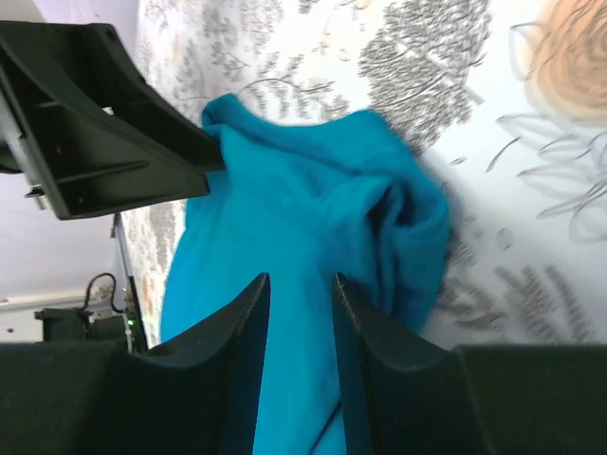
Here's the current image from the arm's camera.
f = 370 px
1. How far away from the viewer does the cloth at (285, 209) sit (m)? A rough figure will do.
About 0.18 meters.
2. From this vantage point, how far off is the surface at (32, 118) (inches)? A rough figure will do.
About 7 inches.
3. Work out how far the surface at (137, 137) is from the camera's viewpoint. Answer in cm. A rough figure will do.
About 20 centimeters.
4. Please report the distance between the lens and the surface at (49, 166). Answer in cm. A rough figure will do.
About 20 centimeters.
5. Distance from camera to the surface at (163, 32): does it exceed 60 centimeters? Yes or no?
No.
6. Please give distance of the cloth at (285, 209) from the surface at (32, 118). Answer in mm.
About 137 millimeters.
